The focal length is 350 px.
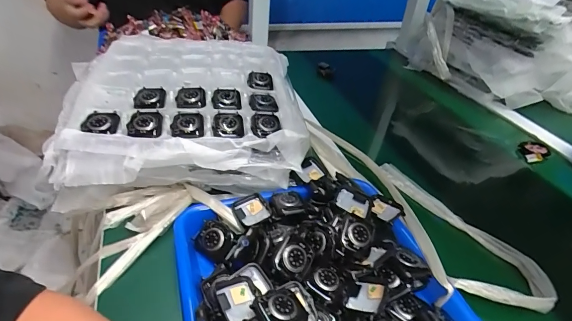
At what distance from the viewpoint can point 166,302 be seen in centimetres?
42.4

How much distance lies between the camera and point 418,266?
1.137 feet

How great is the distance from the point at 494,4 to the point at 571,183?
353 millimetres

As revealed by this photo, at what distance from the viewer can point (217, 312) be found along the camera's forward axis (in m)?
0.319

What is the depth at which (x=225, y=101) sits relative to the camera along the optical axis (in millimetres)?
465

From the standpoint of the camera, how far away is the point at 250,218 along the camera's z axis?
0.393 metres

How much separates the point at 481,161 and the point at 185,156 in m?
0.739

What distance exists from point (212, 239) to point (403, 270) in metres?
0.197

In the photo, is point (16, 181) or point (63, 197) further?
point (16, 181)

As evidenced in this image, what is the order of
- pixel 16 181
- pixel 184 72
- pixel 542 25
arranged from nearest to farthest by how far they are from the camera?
pixel 184 72 < pixel 542 25 < pixel 16 181

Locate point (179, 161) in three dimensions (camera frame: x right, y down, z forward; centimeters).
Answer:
(-12.0, 0.1, 39.3)

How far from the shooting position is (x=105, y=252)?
37.4 cm

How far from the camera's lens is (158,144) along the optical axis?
15.65 inches

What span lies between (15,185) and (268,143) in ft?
4.150

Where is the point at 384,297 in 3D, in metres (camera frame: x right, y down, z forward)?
(0.091, 0.127, 0.321)

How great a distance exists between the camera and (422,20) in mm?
901

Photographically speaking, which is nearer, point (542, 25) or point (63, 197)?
point (63, 197)

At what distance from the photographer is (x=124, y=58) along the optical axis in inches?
22.92

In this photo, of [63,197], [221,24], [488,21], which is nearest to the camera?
[63,197]

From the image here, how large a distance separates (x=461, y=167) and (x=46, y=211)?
144.4 centimetres

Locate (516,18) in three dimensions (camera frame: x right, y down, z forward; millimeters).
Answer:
(424, -261, 639)

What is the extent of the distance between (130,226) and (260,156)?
0.169 meters

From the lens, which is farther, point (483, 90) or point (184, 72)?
point (483, 90)
